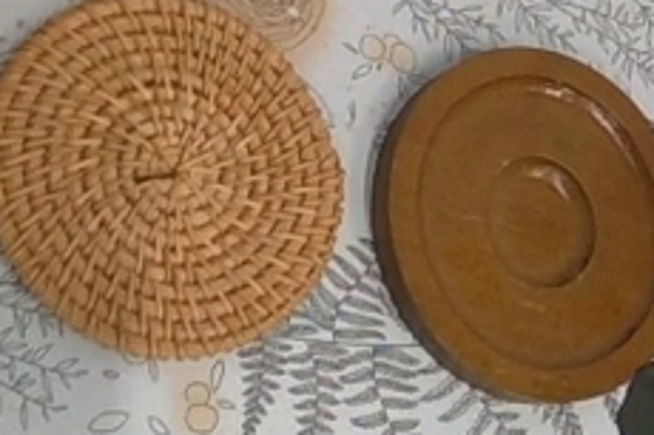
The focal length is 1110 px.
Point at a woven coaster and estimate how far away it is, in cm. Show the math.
Pixel: (157, 160)
Opposite edges: (25, 42), (290, 308)
Size in the image = sqrt((290 - 25)^2 + (308 - 42)^2) = 375 px
Physical size: about 9.7 cm
Depth = focal length * physical size / size in the image = 1110 * 9.7 / 375 = 28.7 cm
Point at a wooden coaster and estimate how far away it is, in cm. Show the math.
Pixel: (530, 206)
Opposite edges: (530, 49), (530, 396)
Size in the image = 396 - 49 = 347 px
Physical size: about 10.6 cm
Depth = focal length * physical size / size in the image = 1110 * 10.6 / 347 = 33.9 cm
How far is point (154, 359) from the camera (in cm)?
28.8
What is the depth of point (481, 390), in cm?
32.6
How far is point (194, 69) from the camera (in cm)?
30.0
